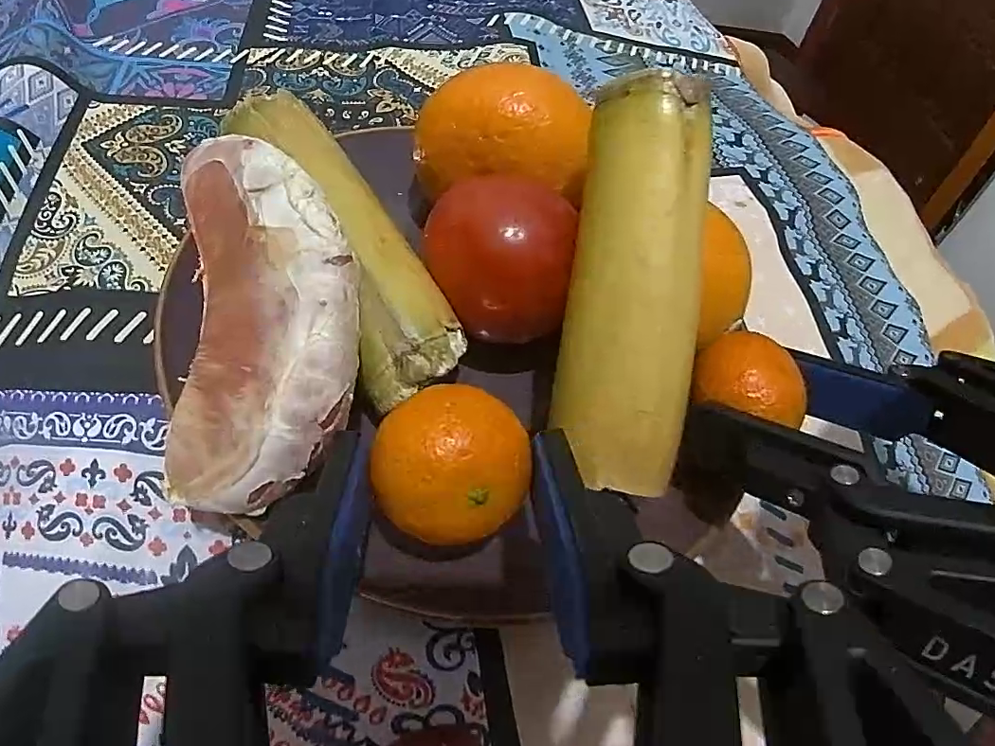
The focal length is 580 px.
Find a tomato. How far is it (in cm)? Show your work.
Position in the image: (497, 238)
Opposite edges: (484, 339), (508, 175)
Size in the image = sqrt((508 - 484)^2 + (339 - 175)^2) = 166 px
True size ≈ 4.5 cm
Depth = focal length * true size / size in the image = 580 * 4.5 / 166 = 15.7 cm
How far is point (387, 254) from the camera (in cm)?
15.2
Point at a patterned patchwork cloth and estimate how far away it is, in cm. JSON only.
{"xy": [24, 267], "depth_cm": 17.0}
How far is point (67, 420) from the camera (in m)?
0.141
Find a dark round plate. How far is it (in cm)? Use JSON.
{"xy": [497, 583], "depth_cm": 12.4}
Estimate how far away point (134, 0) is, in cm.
27.3
